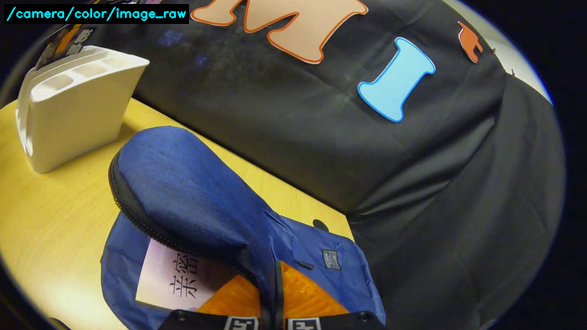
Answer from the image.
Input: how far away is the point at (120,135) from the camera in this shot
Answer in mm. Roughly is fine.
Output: 285
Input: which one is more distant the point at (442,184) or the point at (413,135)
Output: point at (442,184)
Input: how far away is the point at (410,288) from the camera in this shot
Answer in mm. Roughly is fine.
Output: 535
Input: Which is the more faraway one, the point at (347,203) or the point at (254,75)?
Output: point at (347,203)
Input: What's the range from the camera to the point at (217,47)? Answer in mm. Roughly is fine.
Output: 395
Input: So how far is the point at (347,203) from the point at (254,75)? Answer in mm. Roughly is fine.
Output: 510
